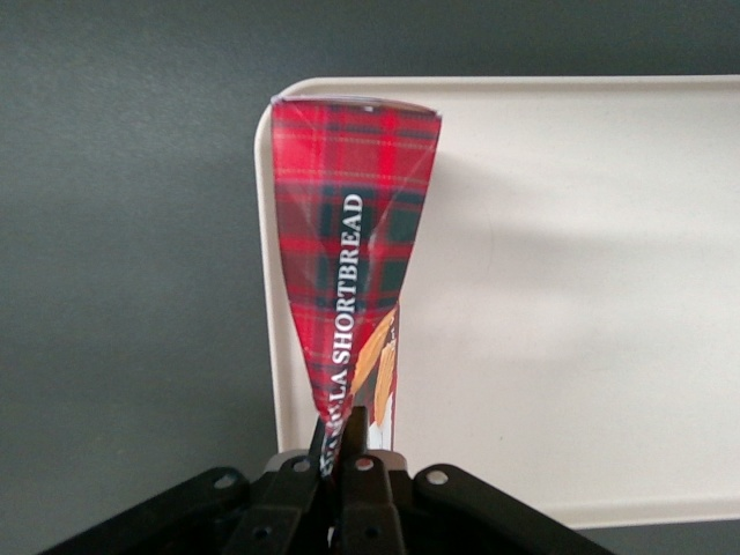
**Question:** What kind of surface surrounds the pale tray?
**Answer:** The tray sits on a plain, dark grey surface.

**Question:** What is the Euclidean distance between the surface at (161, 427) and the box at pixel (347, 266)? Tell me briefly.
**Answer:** Roughly 0.216 meters in a straight line.

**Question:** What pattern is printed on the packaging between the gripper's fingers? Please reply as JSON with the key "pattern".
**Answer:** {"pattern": "tartan plaid"}

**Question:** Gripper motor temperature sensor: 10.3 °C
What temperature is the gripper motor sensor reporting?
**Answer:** 10.3 °C

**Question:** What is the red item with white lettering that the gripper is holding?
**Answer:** It is a package of shortbread.

